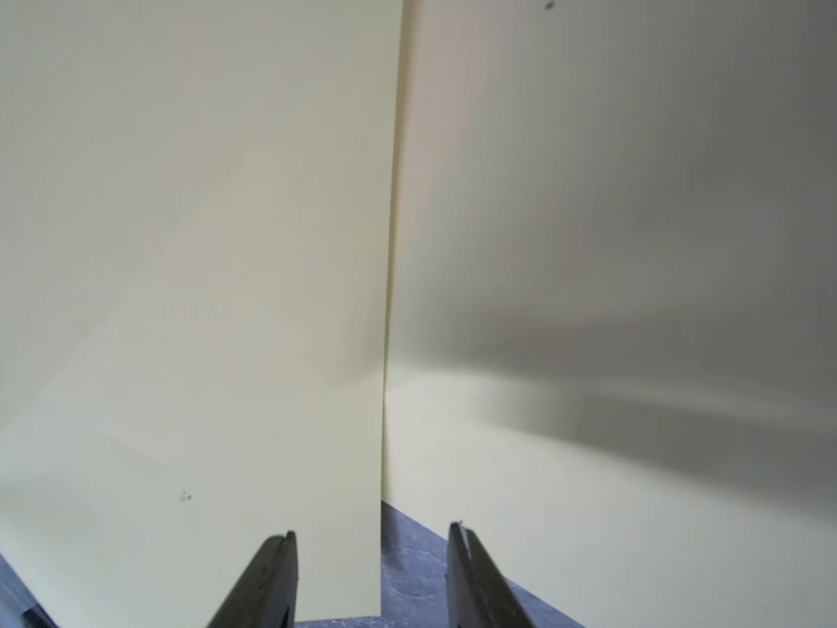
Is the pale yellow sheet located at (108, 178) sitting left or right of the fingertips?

Left

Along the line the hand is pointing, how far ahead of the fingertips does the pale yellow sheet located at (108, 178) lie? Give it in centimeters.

5.1 cm

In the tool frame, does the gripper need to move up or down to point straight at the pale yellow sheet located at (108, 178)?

Up

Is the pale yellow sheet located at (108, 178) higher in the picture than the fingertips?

Yes

